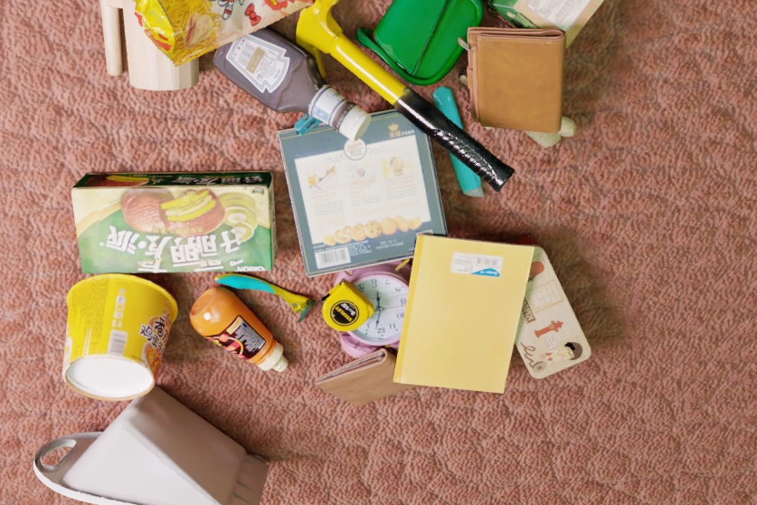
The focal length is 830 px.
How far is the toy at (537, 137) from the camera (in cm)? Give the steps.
Opposite edges: (459, 81), (576, 129)
Real span across the line of sight ≈ 15.2 cm
Span in the image = √((576 − 459)² + (129 − 81)²) = 126 px
Distance = focal length × real span / span in the image = 830 × 15.2 / 126 = 100.1 cm
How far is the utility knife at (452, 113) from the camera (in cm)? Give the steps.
Opposite edges: (440, 87), (474, 196)
Real span across the line of sight ≈ 14.3 cm
Span in the image = √((474 − 440)² + (196 − 87)²) = 114 px
Distance = focal length × real span / span in the image = 830 × 14.3 / 114 = 104.1 cm
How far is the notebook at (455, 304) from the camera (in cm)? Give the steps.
Opposite edges: (476, 240), (451, 388)
Real span across the line of sight ≈ 18.6 cm
Span in the image = √((476 − 451)² + (388 − 240)²) = 150 px
Distance = focal length × real span / span in the image = 830 × 18.6 / 150 = 102.9 cm
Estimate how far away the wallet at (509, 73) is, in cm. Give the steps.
Opposite edges: (515, 28), (515, 129)
Real span across the line of sight ≈ 11.3 cm
Span in the image = 129 − 28 = 101 px
Distance = focal length × real span / span in the image = 830 × 11.3 / 101 = 92.9 cm
